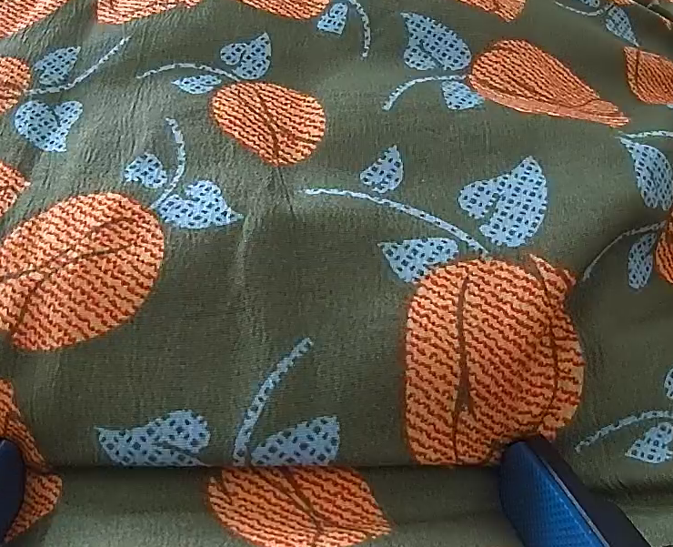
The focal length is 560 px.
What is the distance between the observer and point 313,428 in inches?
3.75

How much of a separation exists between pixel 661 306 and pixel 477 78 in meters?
0.073

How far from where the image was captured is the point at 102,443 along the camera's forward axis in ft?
0.301

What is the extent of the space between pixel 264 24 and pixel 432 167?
61 mm

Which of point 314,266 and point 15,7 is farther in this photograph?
point 15,7

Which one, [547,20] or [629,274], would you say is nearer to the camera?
[629,274]

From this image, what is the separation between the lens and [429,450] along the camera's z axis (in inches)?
3.93

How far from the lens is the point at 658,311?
117mm

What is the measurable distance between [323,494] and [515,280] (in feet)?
0.182

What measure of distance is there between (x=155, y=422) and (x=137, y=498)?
0.016m

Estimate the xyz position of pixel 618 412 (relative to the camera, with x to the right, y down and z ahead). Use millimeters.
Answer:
(61, 29, 106)

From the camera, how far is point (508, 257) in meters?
0.112

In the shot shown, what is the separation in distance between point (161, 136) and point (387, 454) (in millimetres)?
83

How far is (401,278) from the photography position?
106 millimetres

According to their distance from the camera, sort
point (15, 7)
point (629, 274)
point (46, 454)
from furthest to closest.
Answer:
point (15, 7) → point (629, 274) → point (46, 454)

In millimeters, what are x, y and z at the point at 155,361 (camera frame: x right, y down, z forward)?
(-32, 16, 96)

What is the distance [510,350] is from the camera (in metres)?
0.103

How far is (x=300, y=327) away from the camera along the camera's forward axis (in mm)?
99

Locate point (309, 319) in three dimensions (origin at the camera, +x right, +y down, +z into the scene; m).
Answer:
(-0.005, 0.008, 0.100)

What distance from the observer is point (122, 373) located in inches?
3.73

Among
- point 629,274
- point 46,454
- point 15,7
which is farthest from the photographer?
point 15,7

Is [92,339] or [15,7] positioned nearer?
[92,339]

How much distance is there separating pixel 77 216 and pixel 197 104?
40 millimetres
